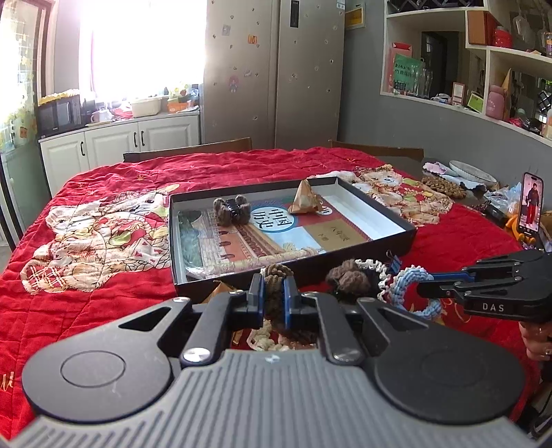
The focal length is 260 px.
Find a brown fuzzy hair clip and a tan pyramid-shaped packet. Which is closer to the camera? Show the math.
Brown fuzzy hair clip: at (232, 210), depth ≈ 37.2 cm
Tan pyramid-shaped packet: at (305, 198), depth ≈ 41.5 cm
Comparison: 37.2 < 41.5
Closer to the camera: brown fuzzy hair clip
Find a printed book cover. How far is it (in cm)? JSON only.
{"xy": [286, 231], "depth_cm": 38.1}
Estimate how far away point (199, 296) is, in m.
0.235
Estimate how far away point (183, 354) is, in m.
0.059
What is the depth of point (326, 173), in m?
0.630
